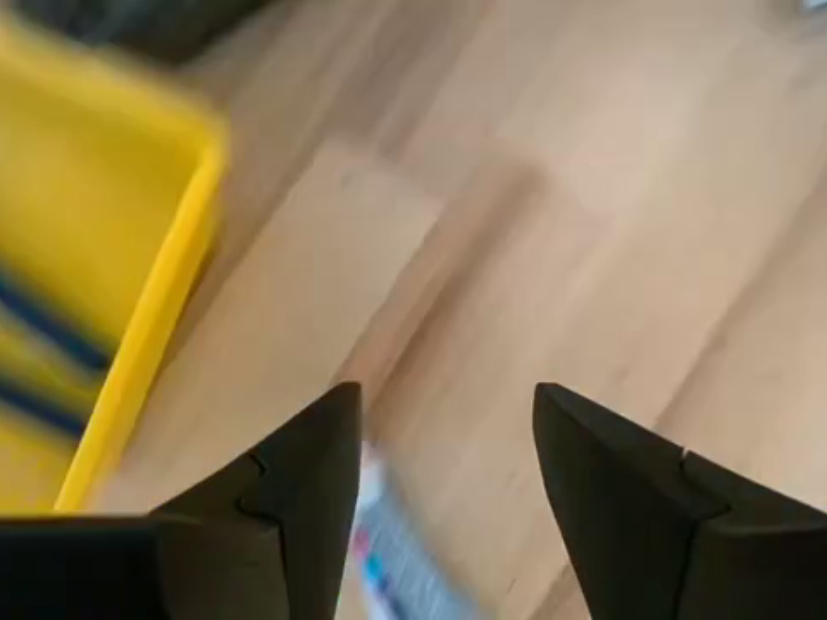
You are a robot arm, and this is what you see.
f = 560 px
My fingers need to get to the yellow basket at pixel (52,259). Left or right, up or down, forward or back, by how much each?
A: left 11.3 centimeters; up 1.5 centimeters; forward 6.2 centimeters
B: right 11.3 centimeters; up 1.5 centimeters; forward 6.2 centimeters
A
